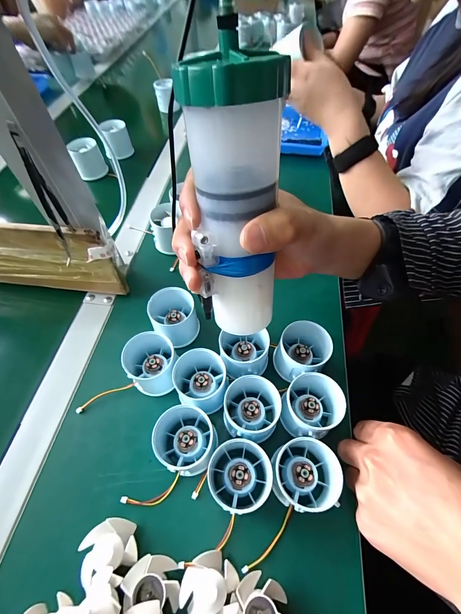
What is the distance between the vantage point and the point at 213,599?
0.677 feet

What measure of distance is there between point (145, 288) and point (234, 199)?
0.264m

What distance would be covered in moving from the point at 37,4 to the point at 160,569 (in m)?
2.025

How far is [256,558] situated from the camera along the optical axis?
0.232 m

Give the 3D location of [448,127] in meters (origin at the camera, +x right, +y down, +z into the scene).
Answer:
(0.281, -0.232, 0.363)

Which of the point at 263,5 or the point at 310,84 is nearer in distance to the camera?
the point at 310,84

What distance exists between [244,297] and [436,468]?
17.8 cm

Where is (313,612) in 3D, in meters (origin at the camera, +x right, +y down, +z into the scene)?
(0.065, 0.238, 0.220)

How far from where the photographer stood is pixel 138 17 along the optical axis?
1125 millimetres

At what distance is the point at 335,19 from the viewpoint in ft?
5.325

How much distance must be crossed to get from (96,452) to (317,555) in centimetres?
21.9

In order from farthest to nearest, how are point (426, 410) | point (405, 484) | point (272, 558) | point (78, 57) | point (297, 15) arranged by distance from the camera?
point (297, 15)
point (78, 57)
point (426, 410)
point (272, 558)
point (405, 484)

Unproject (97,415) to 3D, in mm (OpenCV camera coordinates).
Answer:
(-143, 117, 303)

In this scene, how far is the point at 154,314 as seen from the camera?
1.127 ft

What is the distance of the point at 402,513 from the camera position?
191 mm

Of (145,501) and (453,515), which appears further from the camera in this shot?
(145,501)

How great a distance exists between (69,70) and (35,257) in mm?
826

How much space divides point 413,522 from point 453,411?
28.8 centimetres

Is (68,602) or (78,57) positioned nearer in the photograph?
(68,602)

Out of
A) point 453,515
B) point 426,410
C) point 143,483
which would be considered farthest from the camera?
point 426,410

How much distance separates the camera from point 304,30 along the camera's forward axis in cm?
38.9

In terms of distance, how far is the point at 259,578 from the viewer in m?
0.224

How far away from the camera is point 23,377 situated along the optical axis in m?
0.427
